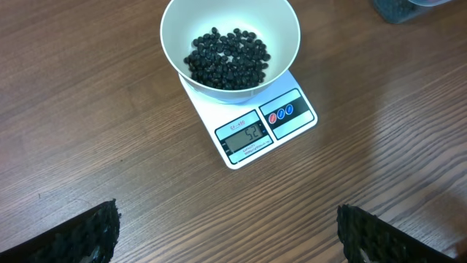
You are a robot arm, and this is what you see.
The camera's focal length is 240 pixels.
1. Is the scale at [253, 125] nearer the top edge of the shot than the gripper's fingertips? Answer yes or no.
yes
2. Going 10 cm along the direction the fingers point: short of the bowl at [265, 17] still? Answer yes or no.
yes
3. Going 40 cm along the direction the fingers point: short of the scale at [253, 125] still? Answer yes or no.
no
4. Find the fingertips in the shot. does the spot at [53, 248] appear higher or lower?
lower
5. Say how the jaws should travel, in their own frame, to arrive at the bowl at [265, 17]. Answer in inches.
right 1.7 / up 2.8 / forward 11.8
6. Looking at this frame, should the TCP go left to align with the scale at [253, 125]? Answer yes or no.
no
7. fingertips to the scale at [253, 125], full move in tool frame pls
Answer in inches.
right 1.1 / down 2.6 / forward 9.3
